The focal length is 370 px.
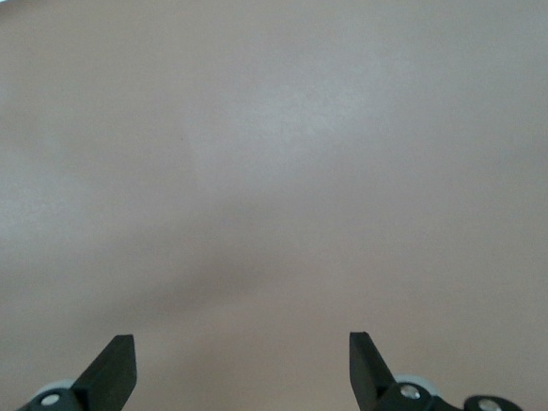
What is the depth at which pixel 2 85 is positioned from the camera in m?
0.58

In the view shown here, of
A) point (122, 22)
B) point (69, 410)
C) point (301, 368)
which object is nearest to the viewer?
point (69, 410)

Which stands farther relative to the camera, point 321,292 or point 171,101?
point 321,292

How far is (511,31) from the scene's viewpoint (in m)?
0.60

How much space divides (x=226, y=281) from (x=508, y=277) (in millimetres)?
508

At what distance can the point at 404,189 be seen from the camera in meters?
0.63

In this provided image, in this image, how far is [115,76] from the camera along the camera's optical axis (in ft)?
1.91

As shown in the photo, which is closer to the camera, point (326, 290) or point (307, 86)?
point (307, 86)

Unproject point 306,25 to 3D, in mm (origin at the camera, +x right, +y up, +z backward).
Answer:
(53, 290, -585)

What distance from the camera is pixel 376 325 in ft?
2.16

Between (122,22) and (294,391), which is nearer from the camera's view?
(122,22)

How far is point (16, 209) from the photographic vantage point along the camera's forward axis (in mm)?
601

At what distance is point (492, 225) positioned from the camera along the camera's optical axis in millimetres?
645

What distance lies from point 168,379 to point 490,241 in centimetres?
62.8

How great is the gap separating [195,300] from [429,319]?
1.382 feet

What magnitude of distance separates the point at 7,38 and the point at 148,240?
0.39 metres

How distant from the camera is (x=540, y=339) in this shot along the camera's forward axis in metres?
0.68

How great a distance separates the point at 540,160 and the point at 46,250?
86.8 centimetres

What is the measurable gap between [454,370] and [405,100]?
1.641 ft

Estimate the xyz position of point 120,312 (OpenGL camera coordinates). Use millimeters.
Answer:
(-271, -190, -635)

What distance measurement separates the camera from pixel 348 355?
26.09 inches

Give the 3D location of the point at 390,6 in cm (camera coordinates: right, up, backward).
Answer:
(18.8, 32.3, -58.6)

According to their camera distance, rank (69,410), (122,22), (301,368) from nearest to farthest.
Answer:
1. (69,410)
2. (122,22)
3. (301,368)
